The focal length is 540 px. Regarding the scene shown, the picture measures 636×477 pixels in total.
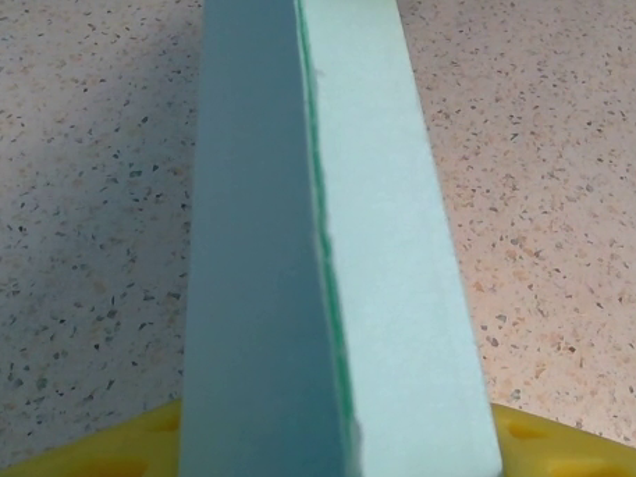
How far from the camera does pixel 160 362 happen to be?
0.581 ft

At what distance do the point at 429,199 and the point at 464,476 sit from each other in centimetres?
4.0

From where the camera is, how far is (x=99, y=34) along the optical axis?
0.256 metres

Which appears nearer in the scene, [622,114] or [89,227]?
[89,227]

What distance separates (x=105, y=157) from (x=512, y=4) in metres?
0.218

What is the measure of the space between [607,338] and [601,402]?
0.024 m

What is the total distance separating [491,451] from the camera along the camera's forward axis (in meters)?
0.065

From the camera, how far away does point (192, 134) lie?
8.91 inches

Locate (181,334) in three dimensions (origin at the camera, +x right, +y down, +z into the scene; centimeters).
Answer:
(-4.5, 3.2, 18.2)

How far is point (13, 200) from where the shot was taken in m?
0.207

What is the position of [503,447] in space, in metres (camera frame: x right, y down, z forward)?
(0.025, 0.028, 0.071)

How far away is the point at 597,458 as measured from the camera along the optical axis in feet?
0.221

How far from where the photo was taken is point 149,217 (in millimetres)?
205

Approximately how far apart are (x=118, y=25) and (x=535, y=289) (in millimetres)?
221

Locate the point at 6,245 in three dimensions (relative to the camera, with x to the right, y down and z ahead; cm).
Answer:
(-11.1, 0.2, 19.7)

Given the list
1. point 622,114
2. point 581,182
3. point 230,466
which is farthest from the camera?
point 622,114

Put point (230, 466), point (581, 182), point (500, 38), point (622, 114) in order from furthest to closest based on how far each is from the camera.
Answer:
point (500, 38) > point (622, 114) > point (581, 182) > point (230, 466)

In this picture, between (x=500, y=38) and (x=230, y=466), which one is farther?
(x=500, y=38)

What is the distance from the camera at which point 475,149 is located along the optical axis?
228 mm

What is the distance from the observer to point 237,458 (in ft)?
0.209

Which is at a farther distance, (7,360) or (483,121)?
(483,121)

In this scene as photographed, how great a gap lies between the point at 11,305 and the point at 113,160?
66 millimetres

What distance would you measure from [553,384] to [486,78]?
145 mm
